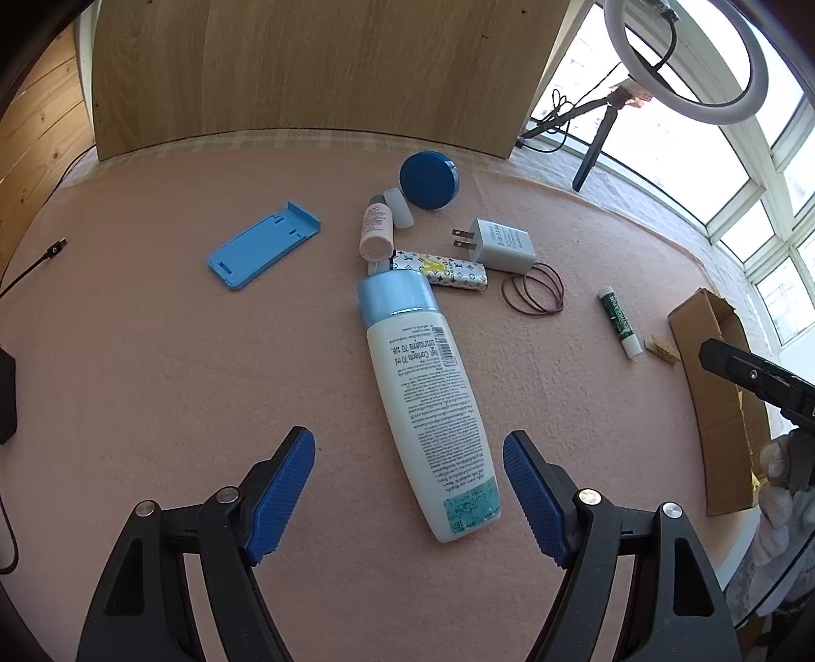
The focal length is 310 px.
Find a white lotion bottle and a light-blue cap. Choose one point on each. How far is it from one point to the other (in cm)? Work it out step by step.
White lotion bottle: at (426, 391), depth ≈ 14.5 cm
Light-blue cap: at (400, 291), depth ≈ 16.5 cm
Offset in the image plane ≈ 5.2 cm
Depth offset = 16.5 - 14.5 = 2.0 cm
Straight-line distance = √(offset in the image plane² + depth offset²) = √(5.2² + 2.0²) = 5.6 cm
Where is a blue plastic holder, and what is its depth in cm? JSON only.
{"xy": [259, 247], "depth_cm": 18.3}
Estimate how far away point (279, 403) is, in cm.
15.1
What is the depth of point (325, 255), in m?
0.199
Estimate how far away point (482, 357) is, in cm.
19.3
